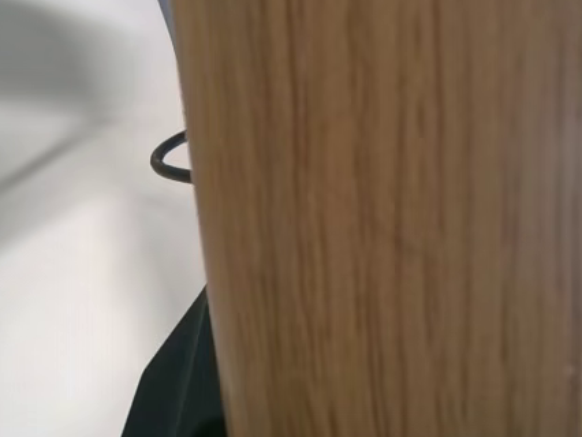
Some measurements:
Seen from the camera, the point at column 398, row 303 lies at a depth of 2.2 in.
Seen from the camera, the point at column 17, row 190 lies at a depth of 9.8 in.
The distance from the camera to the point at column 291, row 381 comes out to 2.3 in.
